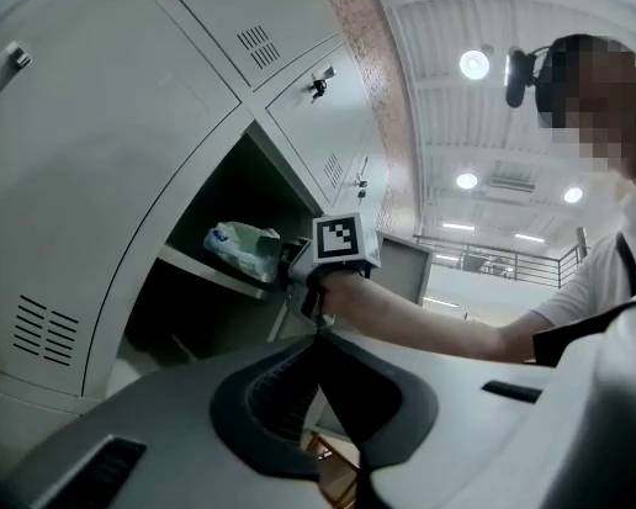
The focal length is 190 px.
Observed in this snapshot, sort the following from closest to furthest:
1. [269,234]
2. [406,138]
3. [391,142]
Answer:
[269,234] → [391,142] → [406,138]

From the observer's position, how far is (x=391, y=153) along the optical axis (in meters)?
2.058

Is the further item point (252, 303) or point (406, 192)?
point (406, 192)

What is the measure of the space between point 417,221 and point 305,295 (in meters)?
5.498

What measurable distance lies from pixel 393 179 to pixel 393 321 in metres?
2.564

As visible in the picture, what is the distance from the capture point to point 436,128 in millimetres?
3030

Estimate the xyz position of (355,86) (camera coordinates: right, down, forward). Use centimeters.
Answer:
(11.2, -48.7, 42.0)

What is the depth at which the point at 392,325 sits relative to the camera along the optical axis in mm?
209

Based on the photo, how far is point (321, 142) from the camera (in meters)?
0.353

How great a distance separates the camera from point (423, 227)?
208.32 inches

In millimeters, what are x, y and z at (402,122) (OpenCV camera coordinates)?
(1316, -2021, 2343)

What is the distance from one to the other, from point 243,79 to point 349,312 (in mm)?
353

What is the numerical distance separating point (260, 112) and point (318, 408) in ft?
1.682

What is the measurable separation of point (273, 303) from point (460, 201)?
19.297ft

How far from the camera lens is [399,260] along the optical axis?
0.381m

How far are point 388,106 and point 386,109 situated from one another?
0.137m

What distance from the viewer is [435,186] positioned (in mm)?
4424

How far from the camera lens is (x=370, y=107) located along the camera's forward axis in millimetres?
521

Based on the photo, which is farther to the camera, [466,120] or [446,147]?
[446,147]

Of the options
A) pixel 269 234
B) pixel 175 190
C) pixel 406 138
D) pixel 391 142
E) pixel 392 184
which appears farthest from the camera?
pixel 406 138

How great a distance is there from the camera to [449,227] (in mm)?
4819

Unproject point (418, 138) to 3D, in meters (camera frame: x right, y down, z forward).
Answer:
(2.159, -2.448, 3.278)

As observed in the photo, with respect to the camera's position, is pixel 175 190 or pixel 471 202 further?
pixel 471 202
